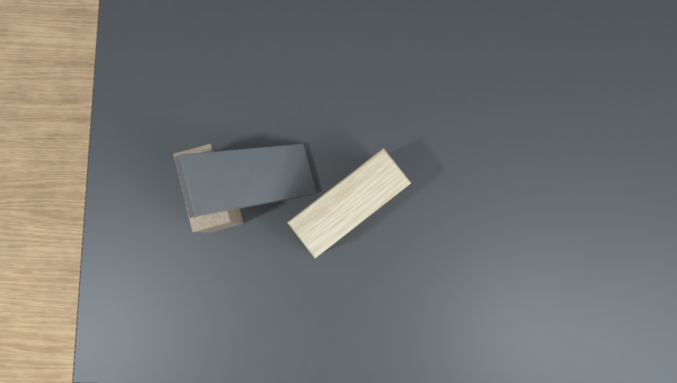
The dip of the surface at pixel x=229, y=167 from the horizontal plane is 43°.
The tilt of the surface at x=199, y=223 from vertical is 90°.
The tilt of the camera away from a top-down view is 5°.
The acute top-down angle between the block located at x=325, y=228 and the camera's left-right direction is 38°.
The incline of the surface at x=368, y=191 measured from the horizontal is 0°.
